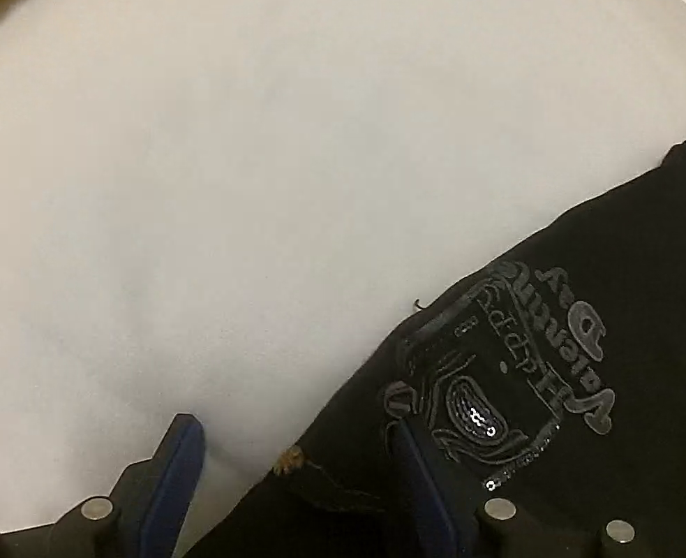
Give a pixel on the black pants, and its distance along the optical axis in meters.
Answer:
(624,369), 0.134 meters

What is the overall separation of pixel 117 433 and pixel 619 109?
0.301 meters

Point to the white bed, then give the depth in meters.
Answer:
[171, 179], 0.126 meters

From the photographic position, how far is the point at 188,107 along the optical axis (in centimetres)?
13.7

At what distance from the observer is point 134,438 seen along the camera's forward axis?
3.81 inches

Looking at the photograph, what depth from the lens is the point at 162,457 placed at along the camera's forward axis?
85 millimetres

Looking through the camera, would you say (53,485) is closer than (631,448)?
Yes

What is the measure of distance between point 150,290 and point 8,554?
0.260ft

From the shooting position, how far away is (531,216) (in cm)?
15.7

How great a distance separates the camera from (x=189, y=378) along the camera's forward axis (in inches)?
4.20

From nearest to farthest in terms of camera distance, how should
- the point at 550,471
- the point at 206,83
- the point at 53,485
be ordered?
the point at 53,485 < the point at 550,471 < the point at 206,83

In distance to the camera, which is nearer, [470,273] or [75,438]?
[75,438]

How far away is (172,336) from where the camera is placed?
0.358 feet

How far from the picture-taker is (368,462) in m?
0.107

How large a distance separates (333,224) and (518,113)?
115mm

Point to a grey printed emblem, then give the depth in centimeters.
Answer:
[513,383], 12.5 centimeters

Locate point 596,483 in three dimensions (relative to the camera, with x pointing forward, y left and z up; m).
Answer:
(0.114, -0.087, -0.065)

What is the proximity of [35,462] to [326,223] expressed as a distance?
4.39 inches

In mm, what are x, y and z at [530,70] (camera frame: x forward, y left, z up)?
(198, -103, 113)

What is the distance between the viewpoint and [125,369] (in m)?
0.103
